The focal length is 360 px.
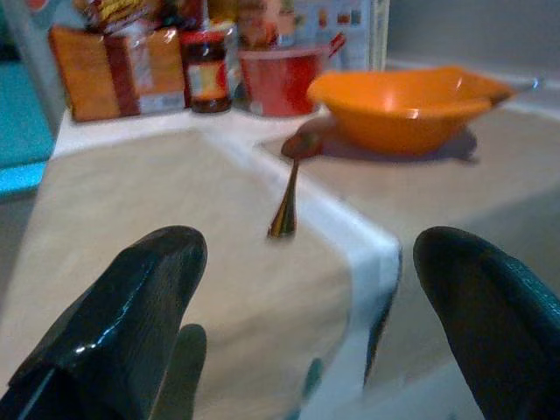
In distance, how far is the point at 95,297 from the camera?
2.45 inches

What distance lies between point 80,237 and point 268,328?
144 millimetres

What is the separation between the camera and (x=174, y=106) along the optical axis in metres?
0.552

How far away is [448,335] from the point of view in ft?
0.284

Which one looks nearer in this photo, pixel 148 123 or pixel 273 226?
pixel 273 226

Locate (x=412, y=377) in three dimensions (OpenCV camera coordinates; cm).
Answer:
(13.5, 17.4, 36.9)

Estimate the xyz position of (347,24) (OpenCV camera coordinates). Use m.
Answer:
(0.098, -0.285, 0.536)

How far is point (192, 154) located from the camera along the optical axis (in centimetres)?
37.6

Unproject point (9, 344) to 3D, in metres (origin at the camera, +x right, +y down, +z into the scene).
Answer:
(-0.127, 0.061, 0.162)

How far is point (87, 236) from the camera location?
0.238m

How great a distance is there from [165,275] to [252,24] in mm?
505

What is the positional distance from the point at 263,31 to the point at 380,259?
1.279 ft

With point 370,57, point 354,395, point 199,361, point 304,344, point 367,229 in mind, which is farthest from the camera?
point 370,57

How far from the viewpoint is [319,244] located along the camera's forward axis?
226 millimetres

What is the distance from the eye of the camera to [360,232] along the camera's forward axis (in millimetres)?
236

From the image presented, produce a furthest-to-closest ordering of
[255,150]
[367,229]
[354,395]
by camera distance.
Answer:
[255,150], [354,395], [367,229]

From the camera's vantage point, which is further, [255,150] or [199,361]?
[255,150]

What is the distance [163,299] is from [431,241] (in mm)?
68

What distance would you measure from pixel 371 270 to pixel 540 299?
15.8 cm

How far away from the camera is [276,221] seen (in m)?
0.248

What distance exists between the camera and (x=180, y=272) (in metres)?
0.084

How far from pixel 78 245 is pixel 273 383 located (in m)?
0.151
